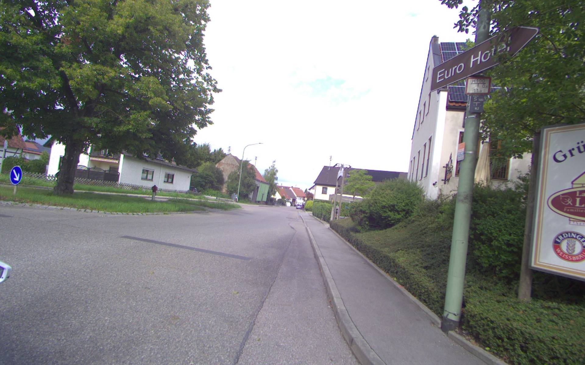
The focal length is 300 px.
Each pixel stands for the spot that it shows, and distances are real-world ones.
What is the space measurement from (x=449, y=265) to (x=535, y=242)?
1.67 m

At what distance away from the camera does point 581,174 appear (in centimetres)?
277

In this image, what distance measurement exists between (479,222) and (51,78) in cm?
1282

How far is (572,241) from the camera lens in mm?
2771

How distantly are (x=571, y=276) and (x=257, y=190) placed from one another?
211 feet

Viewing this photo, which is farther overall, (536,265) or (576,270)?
(536,265)

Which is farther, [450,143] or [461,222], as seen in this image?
[450,143]

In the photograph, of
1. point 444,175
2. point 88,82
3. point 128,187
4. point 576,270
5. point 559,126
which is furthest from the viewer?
point 128,187

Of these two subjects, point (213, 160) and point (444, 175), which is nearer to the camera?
point (444, 175)

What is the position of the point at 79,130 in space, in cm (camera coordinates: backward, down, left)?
(-1224, -235, 874)

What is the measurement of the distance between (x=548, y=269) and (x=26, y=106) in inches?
601

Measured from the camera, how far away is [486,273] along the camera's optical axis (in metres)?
4.12

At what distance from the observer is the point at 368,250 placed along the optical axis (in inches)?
293

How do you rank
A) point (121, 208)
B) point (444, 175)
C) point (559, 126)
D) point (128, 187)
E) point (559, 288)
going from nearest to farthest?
1. point (559, 126)
2. point (559, 288)
3. point (121, 208)
4. point (444, 175)
5. point (128, 187)

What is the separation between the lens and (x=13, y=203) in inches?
367

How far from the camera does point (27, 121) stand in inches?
461

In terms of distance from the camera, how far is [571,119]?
2.92m

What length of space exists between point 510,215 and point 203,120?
13.6 meters

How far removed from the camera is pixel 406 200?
802 cm

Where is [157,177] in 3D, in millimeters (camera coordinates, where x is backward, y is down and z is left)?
(-36710, -1516, 16629)

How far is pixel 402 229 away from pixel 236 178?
47.8 metres

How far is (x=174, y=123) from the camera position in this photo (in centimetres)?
1433

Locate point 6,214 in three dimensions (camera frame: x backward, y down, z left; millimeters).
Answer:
(-7566, 586, 7227)
